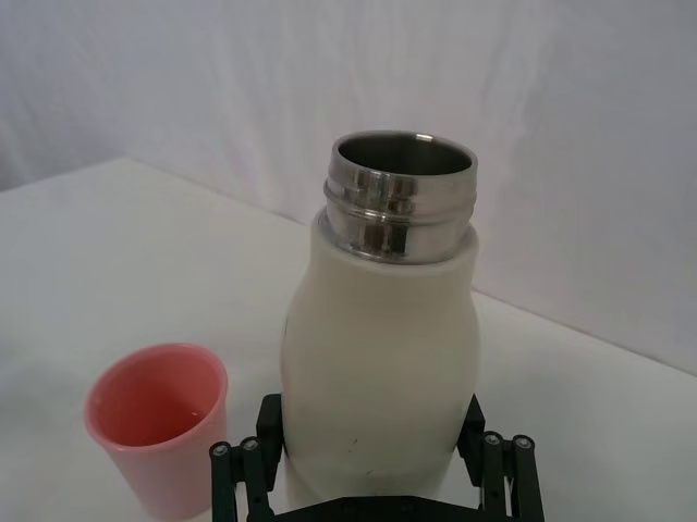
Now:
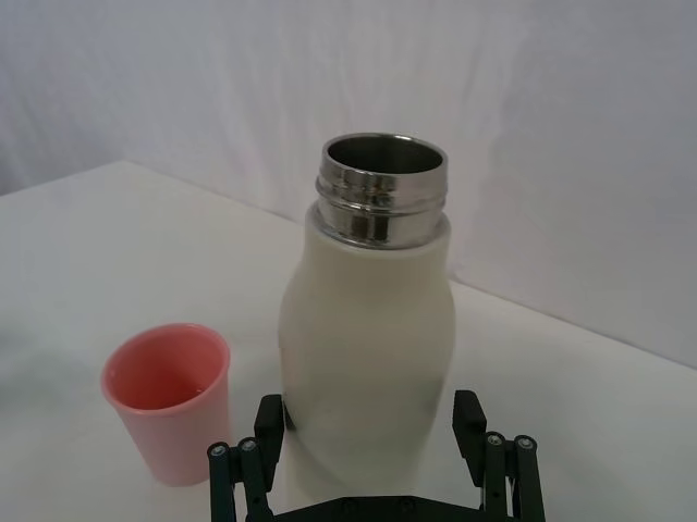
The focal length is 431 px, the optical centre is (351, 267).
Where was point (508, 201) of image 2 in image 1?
[528, 207]
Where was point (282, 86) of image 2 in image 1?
[288, 81]
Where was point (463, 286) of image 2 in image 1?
[480, 295]
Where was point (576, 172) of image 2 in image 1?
[605, 177]
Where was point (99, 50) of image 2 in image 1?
[97, 43]
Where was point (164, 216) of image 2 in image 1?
[164, 217]
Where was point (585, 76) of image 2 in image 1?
[619, 72]
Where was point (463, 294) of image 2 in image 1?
[477, 303]
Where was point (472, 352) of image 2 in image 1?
[488, 369]
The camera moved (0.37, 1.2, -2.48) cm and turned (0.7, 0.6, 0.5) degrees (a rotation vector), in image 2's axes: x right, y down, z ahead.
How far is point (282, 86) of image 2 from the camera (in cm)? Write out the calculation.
In image 1: (288, 81)
Lens distortion: small
With the camera's turn undone = (288, 81) rotated by (-0.7, -0.6, -0.5) degrees = (282, 87)
Shift in y = 87 - 86 = 1 px, too small to triangulate
Depth by eye ≈ 46.5 cm
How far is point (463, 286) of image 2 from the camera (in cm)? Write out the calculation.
In image 1: (480, 295)
Lens distortion: small
With the camera's turn undone = (480, 295) rotated by (-0.7, -0.6, -0.5) degrees = (475, 299)
Shift in y = 299 - 286 = 13 px
Pixels from centre = 299 - 267 = 32 px
Depth = (focal length × move down - pixels from centre × move ahead) / shift = (431 × 1.2 - 32 × (-2.48)) / 13 = (517.2 - (-79.36)) / 13 = 596.56 / 13 = 45.9 cm
